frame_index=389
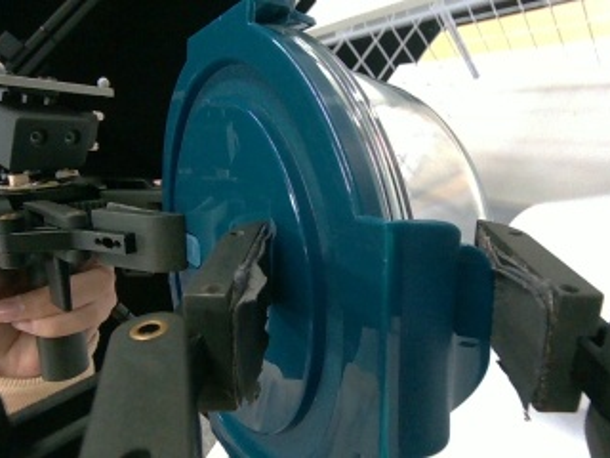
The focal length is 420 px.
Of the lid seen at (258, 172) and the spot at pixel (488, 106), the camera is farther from the spot at pixel (488, 106).
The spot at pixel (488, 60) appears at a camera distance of 45.9 cm.
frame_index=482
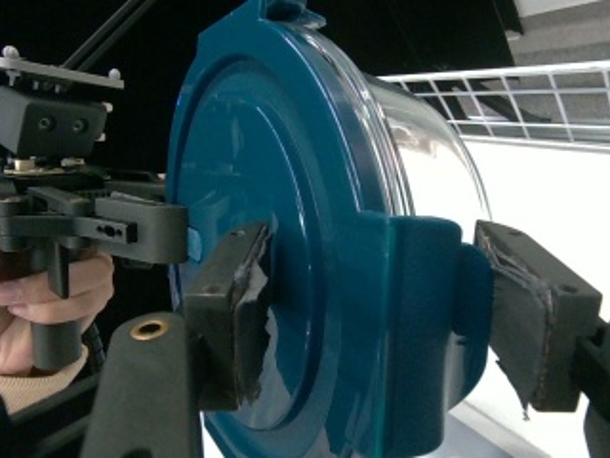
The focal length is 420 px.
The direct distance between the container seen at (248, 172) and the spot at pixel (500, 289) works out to 7.2 cm.
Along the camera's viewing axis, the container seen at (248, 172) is 11.8 cm out.
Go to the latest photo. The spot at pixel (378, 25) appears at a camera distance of 135.8 cm.
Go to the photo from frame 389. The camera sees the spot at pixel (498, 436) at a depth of 25.2 cm.
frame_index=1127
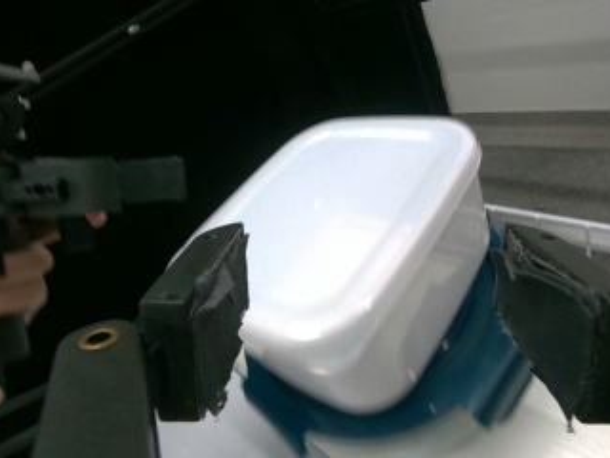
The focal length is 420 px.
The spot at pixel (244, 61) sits 126.2 cm from the camera.
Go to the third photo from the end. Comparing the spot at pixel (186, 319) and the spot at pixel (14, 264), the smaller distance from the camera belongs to the spot at pixel (186, 319).
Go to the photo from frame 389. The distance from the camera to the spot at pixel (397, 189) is 8.1 cm.
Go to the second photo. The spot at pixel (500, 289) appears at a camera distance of 7.8 cm.
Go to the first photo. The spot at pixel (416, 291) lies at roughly 6.9 cm from the camera.
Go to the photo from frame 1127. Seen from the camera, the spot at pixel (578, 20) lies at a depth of 130.2 cm.
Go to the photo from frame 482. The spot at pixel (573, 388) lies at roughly 6.6 cm from the camera.
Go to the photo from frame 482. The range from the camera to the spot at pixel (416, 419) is 7.2 cm.
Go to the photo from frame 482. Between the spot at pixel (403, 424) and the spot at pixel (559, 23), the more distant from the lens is the spot at pixel (559, 23).
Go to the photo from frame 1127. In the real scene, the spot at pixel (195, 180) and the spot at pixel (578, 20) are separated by 134.9 cm, point to point.
